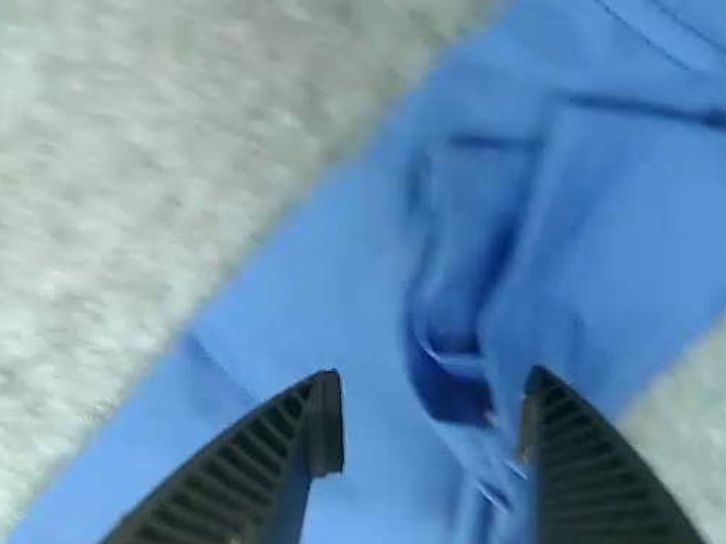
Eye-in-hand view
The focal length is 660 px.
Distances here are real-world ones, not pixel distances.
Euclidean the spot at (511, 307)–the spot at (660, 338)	4.5 cm
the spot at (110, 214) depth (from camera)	22.3 cm
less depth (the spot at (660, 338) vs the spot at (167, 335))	the spot at (660, 338)
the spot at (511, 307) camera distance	19.0 cm
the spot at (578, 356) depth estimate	19.4 cm
